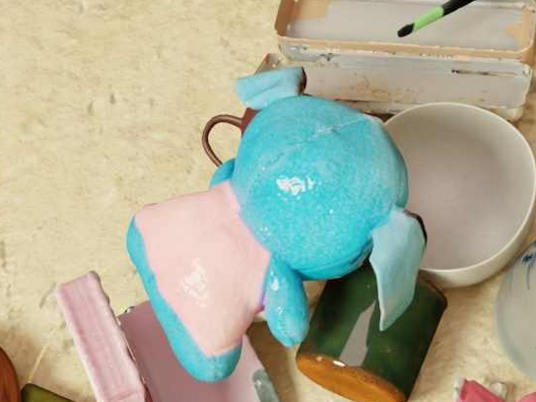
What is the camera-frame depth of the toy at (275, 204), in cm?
57.7
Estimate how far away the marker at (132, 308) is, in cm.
68.2
